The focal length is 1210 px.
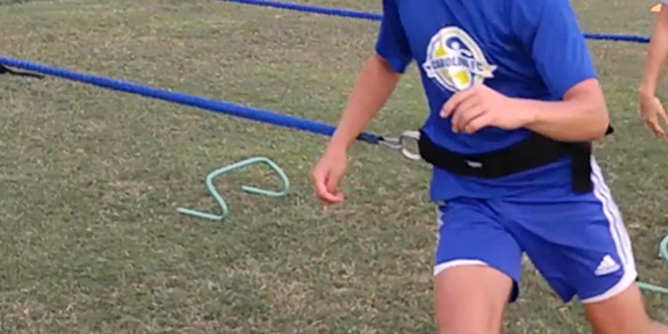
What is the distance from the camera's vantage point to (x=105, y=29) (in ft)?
37.3

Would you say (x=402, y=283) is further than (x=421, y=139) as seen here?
Yes

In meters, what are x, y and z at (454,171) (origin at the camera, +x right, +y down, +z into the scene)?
(0.33, 0.01, 3.34)

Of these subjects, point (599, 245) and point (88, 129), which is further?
point (88, 129)

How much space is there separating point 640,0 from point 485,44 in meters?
11.5

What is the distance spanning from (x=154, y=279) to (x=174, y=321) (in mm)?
470

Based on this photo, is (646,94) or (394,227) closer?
(646,94)

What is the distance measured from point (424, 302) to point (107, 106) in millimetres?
3829

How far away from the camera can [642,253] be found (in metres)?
5.65

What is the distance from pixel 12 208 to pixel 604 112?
3.96 m

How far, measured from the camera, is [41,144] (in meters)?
7.43

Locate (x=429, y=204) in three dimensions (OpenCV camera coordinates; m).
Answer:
(0.50, 0.20, 6.38)

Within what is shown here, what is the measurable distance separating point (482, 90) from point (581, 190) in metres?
0.55

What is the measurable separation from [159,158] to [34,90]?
1.87 meters

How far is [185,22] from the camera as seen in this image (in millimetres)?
11864

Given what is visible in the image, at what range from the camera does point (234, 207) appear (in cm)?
637

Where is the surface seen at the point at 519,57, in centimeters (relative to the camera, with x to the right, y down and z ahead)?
(49, -29, 318)

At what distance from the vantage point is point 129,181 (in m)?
6.78

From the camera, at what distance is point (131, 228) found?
6036 millimetres

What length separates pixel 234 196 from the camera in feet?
21.5

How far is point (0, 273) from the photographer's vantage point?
5.50m

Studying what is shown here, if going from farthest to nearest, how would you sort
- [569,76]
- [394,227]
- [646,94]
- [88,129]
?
1. [88,129]
2. [394,227]
3. [646,94]
4. [569,76]

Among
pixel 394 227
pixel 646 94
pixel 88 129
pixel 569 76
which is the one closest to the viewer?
pixel 569 76
